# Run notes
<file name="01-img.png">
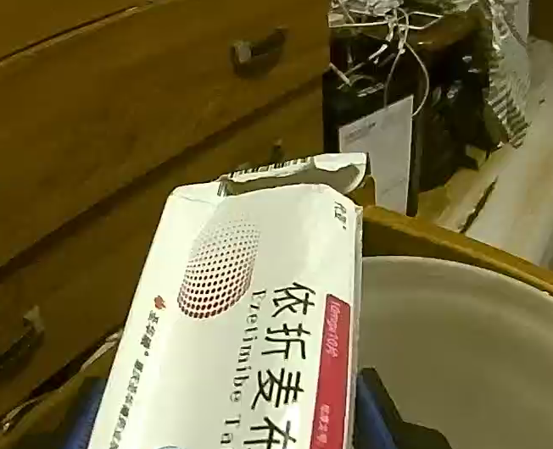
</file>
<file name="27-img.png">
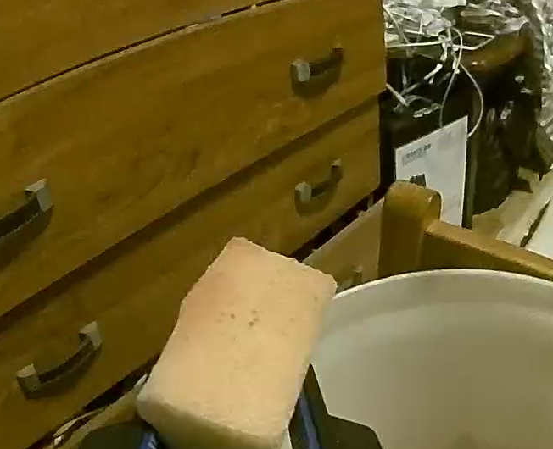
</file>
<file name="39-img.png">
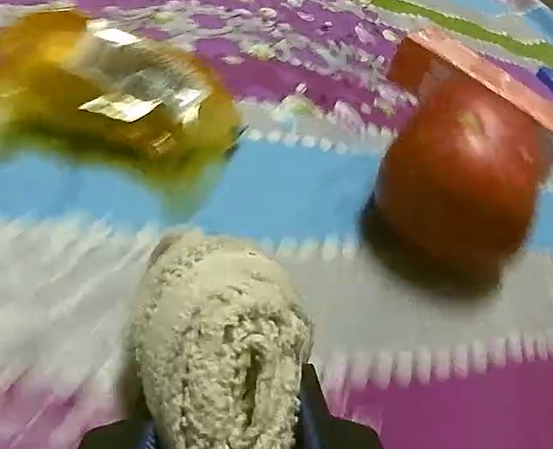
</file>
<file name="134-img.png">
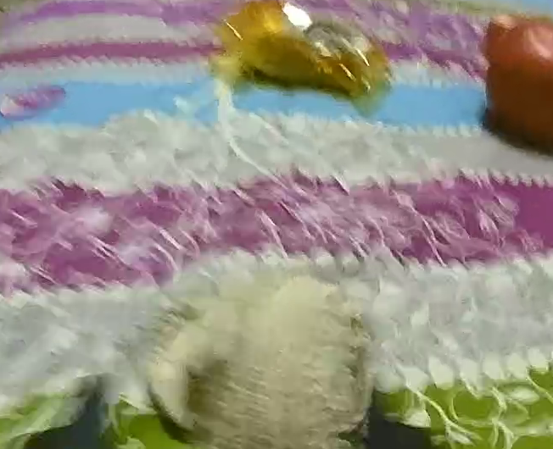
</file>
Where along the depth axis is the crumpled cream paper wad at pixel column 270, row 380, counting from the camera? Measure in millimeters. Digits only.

105

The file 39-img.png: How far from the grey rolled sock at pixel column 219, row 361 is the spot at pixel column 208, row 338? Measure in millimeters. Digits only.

5

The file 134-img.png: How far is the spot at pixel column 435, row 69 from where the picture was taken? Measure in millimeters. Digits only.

357

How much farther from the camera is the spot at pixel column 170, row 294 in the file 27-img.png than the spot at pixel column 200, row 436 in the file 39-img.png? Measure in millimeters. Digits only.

515

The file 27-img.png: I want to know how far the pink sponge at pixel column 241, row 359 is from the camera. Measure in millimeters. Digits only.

98

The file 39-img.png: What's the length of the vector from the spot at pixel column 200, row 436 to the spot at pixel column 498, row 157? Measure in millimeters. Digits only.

136

